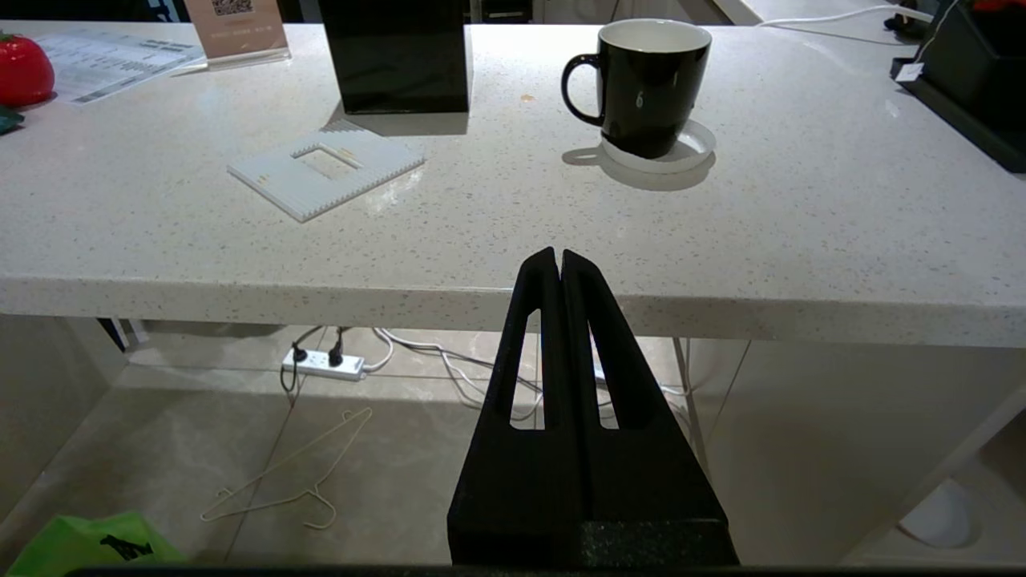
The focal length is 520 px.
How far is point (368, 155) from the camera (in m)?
0.48
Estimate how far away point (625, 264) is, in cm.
36.7
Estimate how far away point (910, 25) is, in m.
0.71
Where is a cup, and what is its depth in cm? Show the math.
Position in the image: (650, 58)
Edges: (571, 59), (694, 100)
Size in pixels = √((694 − 571)² + (100 − 59)²) = 130 px
Real size ≈ 11.1 cm
Distance from the camera = focal length × real size / size in pixels = 520 × 11.1 / 130 = 44.4 cm
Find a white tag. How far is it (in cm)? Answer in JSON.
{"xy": [910, 70], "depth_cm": 57.5}
